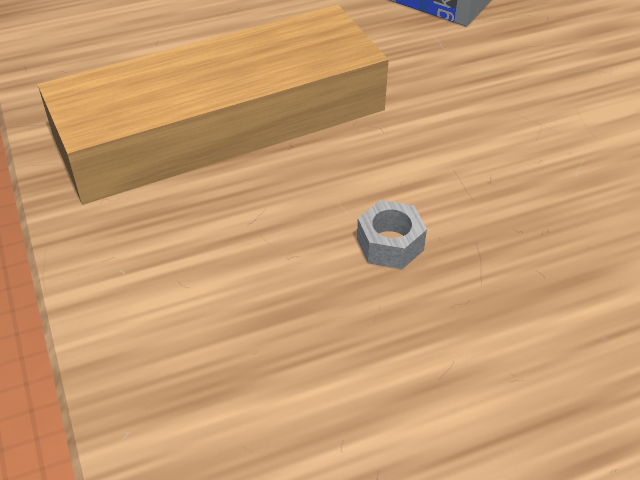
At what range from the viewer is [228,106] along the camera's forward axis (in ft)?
0.784

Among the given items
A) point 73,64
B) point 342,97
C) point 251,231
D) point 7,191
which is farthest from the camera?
point 7,191

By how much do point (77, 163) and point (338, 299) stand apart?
8.0 cm

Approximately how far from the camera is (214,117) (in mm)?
239

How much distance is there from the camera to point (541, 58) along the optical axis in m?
0.288

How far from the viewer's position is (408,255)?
22.1 cm

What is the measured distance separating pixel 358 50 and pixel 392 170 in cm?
3.9

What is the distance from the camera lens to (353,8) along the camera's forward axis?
309mm

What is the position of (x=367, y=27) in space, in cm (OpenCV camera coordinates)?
(1.7, -7.6, 30.1)

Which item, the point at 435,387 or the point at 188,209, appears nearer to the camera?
the point at 435,387

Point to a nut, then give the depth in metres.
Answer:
(392,222), 0.230 metres

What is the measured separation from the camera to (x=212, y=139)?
0.803 feet

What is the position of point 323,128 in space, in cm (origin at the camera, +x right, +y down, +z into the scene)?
(0.1, -3.5, 26.2)

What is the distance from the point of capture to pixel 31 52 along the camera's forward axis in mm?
290

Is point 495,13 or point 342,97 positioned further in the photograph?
point 495,13

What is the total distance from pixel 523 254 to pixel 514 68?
8.5cm

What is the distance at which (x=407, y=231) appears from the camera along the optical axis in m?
0.229

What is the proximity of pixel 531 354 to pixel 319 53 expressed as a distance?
11.2 cm
